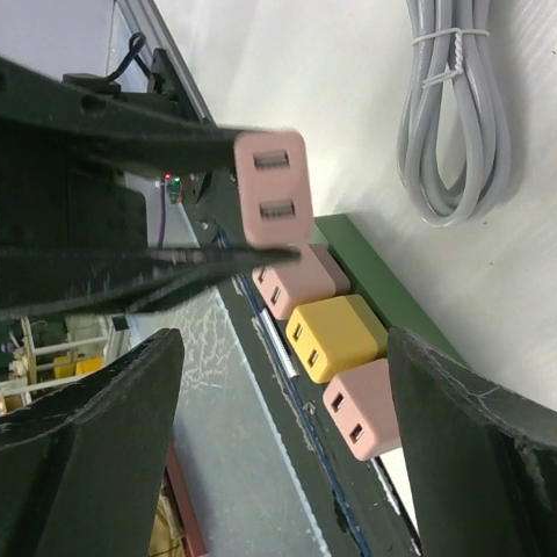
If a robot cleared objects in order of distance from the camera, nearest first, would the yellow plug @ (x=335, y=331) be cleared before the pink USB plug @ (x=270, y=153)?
No

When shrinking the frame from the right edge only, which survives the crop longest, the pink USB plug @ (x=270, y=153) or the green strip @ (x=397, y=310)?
The pink USB plug

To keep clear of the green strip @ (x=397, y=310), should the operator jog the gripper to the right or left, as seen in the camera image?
Left

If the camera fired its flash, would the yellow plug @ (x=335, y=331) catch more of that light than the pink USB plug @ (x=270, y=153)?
No

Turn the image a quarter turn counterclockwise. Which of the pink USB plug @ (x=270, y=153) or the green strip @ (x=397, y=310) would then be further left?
The pink USB plug

